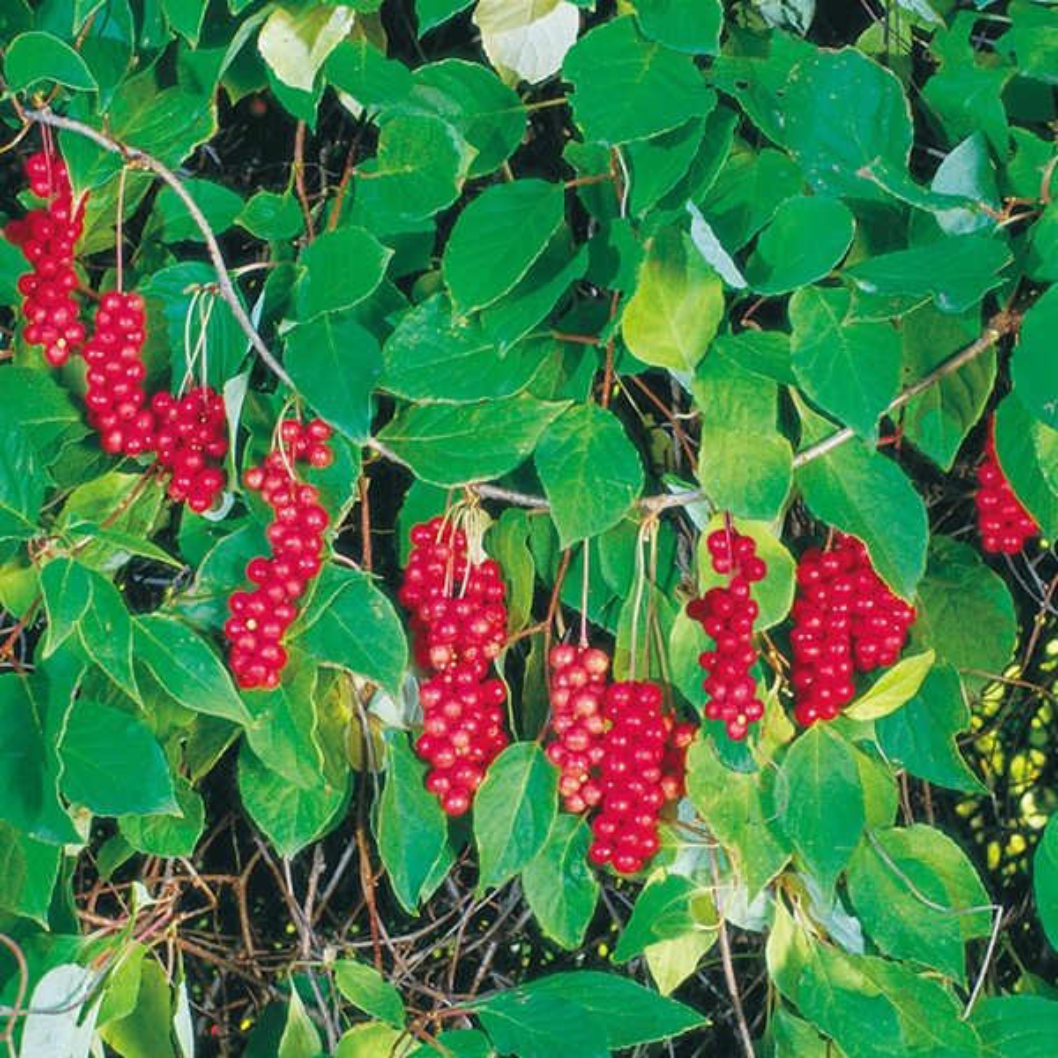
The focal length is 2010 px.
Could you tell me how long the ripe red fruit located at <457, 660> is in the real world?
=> around 3.2 inches
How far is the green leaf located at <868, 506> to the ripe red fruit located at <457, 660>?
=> around 4.8 inches
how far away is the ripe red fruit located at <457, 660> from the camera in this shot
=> around 22.3 inches
